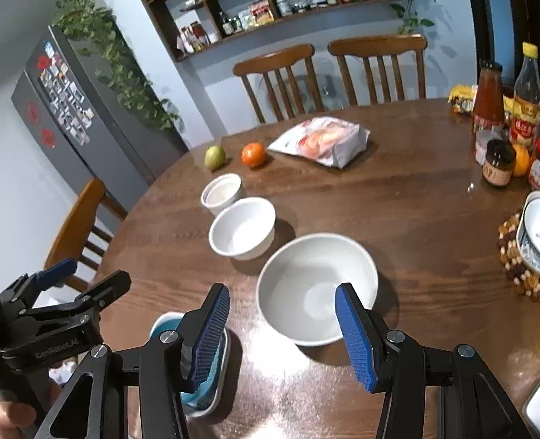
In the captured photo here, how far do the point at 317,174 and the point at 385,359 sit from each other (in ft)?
1.48

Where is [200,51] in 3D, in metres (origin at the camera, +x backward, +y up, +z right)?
(-1.176, 0.966, -0.413)

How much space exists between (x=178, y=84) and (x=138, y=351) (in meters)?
1.58

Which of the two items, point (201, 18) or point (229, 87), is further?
point (229, 87)

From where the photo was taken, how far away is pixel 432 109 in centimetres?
51.8

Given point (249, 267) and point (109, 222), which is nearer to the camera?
point (249, 267)

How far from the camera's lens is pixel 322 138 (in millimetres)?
474

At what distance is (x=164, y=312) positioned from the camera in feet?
1.30

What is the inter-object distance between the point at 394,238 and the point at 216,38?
1.39 m

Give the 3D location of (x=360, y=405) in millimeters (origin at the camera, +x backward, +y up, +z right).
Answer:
(-206, -205, 97)

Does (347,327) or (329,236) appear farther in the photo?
(329,236)

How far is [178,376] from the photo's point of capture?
67mm

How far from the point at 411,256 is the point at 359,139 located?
10.40 inches

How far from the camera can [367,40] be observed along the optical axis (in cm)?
80.8

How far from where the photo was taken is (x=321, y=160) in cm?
47.7

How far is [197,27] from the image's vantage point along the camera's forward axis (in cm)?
111.5

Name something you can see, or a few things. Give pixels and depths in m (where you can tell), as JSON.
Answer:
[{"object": "wide bowl", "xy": [317, 287], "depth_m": 0.323}, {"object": "stacked plates", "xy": [203, 388]}, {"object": "beaded trivet", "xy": [510, 258]}]

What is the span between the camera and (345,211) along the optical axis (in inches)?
15.91
